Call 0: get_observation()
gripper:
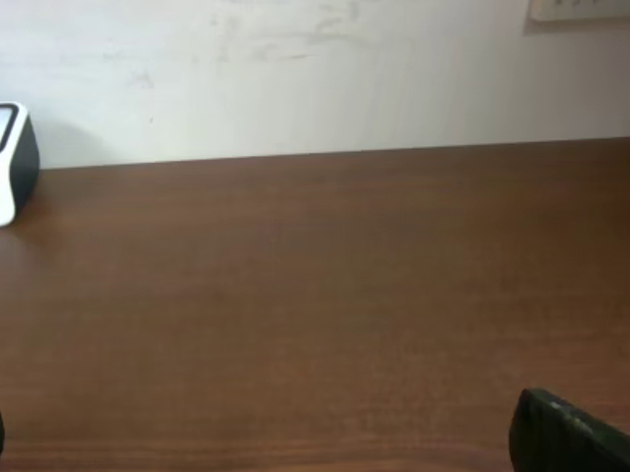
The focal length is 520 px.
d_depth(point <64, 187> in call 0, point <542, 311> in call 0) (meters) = 0.160
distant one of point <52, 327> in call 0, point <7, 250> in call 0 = point <7, 250> in call 0
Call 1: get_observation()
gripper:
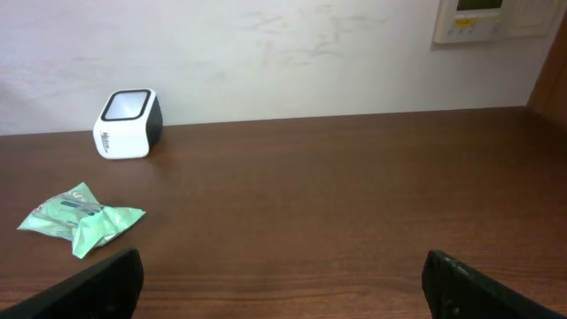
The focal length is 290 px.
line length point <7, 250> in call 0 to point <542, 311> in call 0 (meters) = 0.442
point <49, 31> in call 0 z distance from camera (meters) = 0.520
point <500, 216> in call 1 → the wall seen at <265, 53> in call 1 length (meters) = 0.462
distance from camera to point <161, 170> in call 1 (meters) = 0.469
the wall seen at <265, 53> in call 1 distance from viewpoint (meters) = 0.565
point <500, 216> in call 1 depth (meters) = 0.345
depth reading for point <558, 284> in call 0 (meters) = 0.423
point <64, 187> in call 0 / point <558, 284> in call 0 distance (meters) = 0.489
